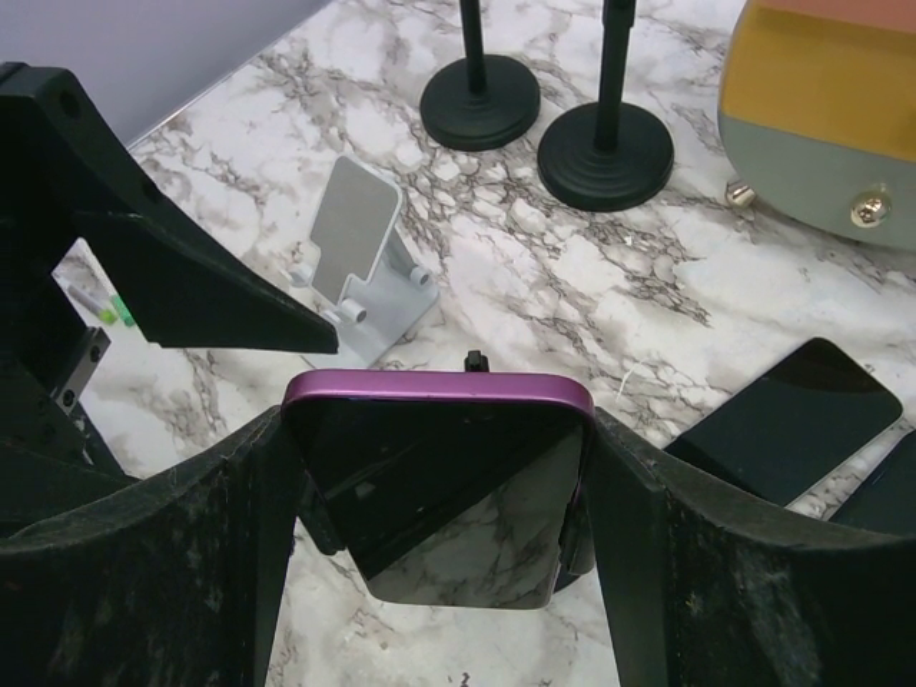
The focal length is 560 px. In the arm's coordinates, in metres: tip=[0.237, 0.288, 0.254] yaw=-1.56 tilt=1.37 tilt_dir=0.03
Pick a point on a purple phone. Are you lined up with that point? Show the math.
Purple phone: pixel (445, 474)
Where the gripper would land if lowered straight down: (440, 421)
Gap right in the picture ≈ 0.001 m
Gap up in the picture ≈ -0.014 m
Picture right, in the arm's axes = (cos(yaw), sin(yaw)) = (cos(-1.56), sin(-1.56)) = (0.011, -1.000)
Picture up, in the arm's axes = (-sin(yaw), cos(yaw)) = (1.000, 0.011)
Move = gap right × picture right + gap up × picture up = 0.001 × (0.011, -1.000) + (-0.014) × (1.000, 0.011) = (-0.014, -0.001) m
Target = tip + move = (0.237, 0.288) + (-0.014, -0.001) = (0.223, 0.287) m
Length of the move = √((-0.014)² + (-0.001)²) = 0.014 m
Lined up (within 0.02 m)? 0.014 < 0.02, so yes
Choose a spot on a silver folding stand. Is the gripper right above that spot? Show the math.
Silver folding stand: pixel (359, 258)
Where the gripper would land if lowered straight down: (440, 421)
Gap right in the picture ≈ -0.080 m
Gap up in the picture ≈ 0.170 m
Picture right, in the arm's axes = (cos(yaw), sin(yaw)) = (cos(-1.56), sin(-1.56)) = (0.011, -1.000)
Picture up, in the arm's axes = (-sin(yaw), cos(yaw)) = (1.000, 0.011)
Move = gap right × picture right + gap up × picture up = -0.080 × (0.011, -1.000) + 0.170 × (1.000, 0.011) = (0.169, 0.082) m
Target = tip + move = (0.237, 0.288) + (0.169, 0.082) = (0.406, 0.370) m
Length of the move = √(0.169² + 0.082²) = 0.188 m
Lined up (within 0.02 m)? 0.188 ≥ 0.02, so no
